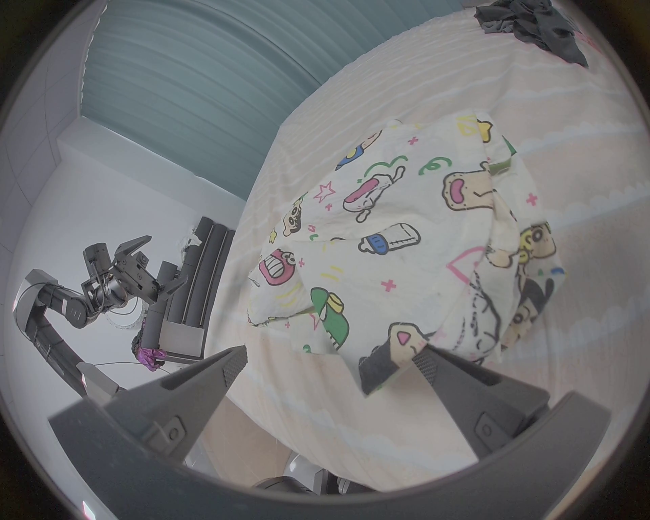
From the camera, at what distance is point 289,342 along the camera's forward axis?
0.626ft

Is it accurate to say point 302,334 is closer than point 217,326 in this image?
Yes

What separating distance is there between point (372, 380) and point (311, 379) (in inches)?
3.76

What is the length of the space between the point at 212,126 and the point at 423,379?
2118 mm

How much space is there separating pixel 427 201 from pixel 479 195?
30 mm

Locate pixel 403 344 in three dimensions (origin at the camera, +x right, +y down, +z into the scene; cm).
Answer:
(3.7, 4.0, 7.4)

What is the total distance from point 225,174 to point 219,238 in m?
0.76

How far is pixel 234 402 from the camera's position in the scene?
0.771ft

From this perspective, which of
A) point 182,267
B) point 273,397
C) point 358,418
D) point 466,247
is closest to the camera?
point 466,247

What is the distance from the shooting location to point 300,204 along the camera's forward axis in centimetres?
18.8

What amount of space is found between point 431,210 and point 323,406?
178 mm

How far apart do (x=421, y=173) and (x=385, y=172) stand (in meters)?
0.03

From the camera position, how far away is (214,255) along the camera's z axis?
69.80 inches

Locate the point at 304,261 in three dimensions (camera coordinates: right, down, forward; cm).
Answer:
(-1.6, 0.1, 14.2)

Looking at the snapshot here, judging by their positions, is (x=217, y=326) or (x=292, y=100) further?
(x=292, y=100)

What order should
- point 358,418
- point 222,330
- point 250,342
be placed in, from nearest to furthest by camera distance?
point 358,418, point 250,342, point 222,330

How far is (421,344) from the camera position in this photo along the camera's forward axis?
0.07 metres

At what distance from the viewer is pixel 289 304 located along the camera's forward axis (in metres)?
0.15

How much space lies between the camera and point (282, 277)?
6.14 inches

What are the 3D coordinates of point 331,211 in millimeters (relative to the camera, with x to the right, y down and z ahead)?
(6, -42, 147)

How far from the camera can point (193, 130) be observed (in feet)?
4.01

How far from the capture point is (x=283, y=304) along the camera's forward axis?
15.4cm
